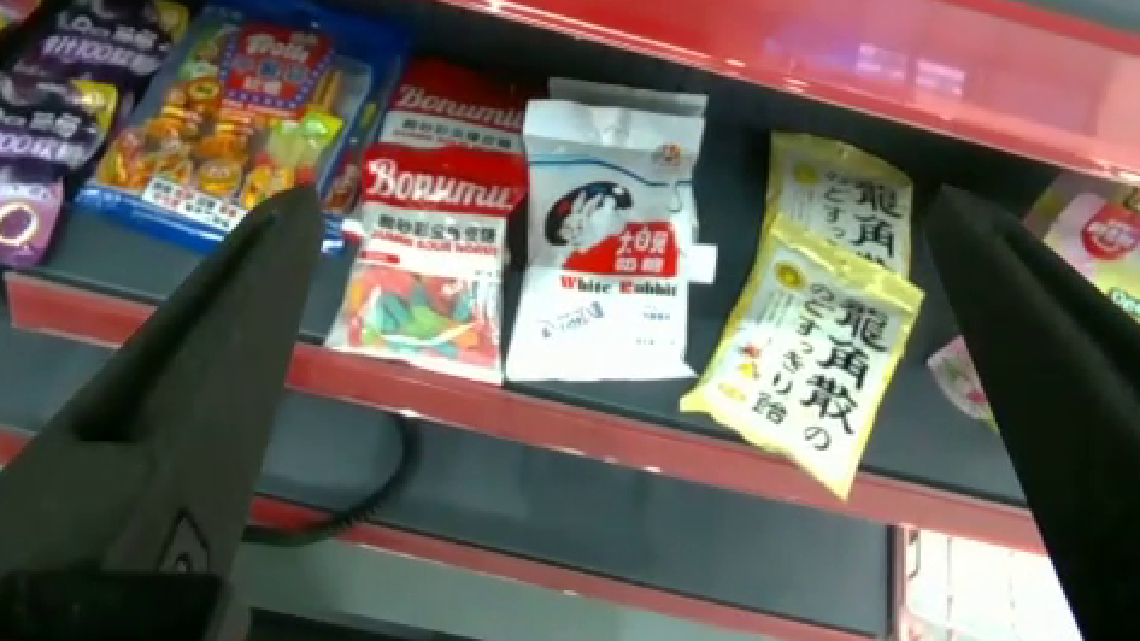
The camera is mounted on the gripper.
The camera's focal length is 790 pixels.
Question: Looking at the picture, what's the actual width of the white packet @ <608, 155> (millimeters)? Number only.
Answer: 123

